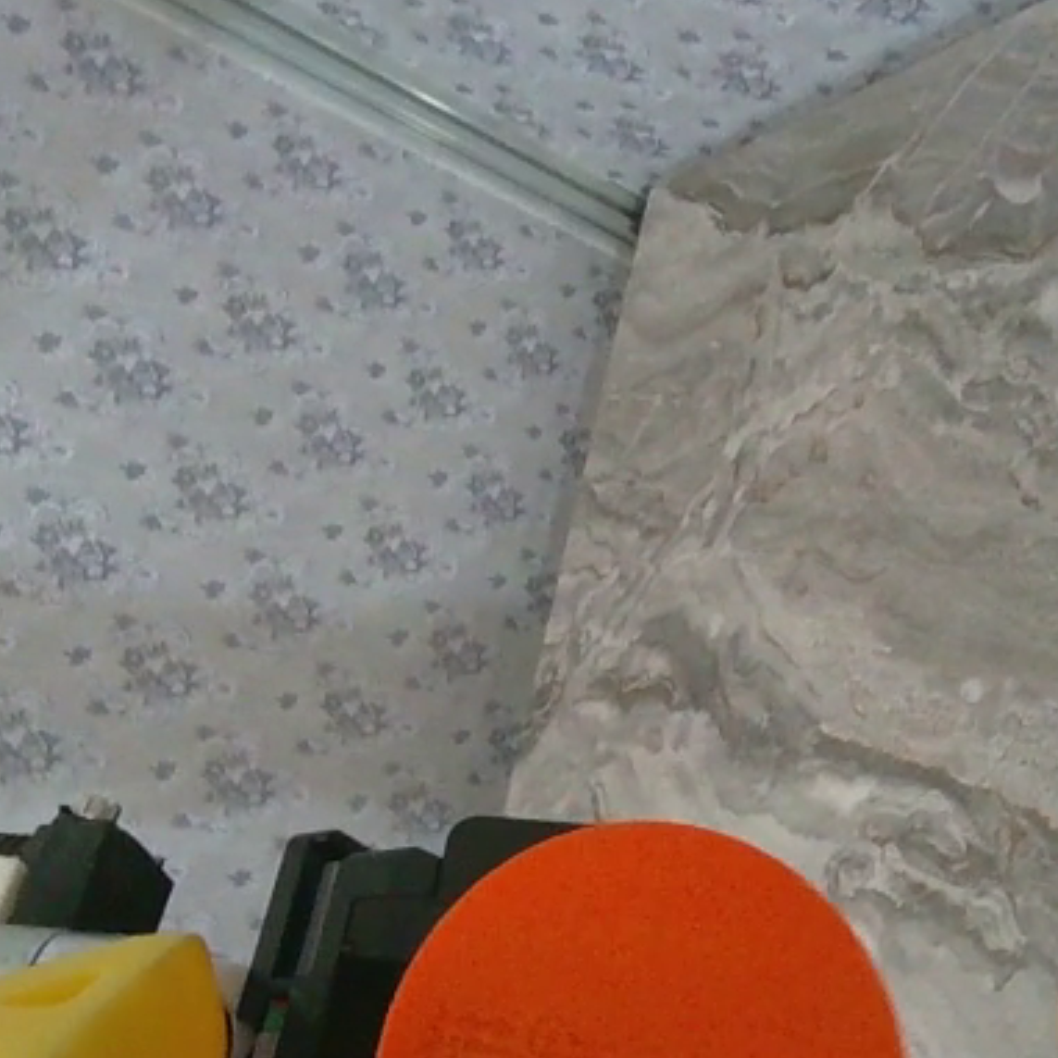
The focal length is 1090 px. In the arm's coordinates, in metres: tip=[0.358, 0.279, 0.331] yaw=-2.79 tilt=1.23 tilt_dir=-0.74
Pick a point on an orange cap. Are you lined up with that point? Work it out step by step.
Orange cap: pixel (642, 1034)
Going straight down, the gripper lands at: (643, 981)
Gap right in the image ≈ 0.001 m
Gap up in the image ≈ -0.004 m
Image right, in the arm's axes = (cos(yaw), sin(yaw)) = (cos(-2.79), sin(-2.79)) = (-0.939, -0.344)
Image up, in the arm's axes = (-sin(yaw), cos(yaw)) = (0.344, -0.939)
Move = gap right × image right + gap up × image up = 0.001 × (-0.939, -0.344) + (-0.004) × (0.344, -0.939) = (-0.002, 0.003) m
Target = tip + move = (0.358, 0.279) + (-0.002, 0.003) = (0.356, 0.282) m
Distance to move = √((-0.002)² + 0.003²) = 0.004 m
Lined up (within 0.02 m)? 0.004 < 0.02, so yes
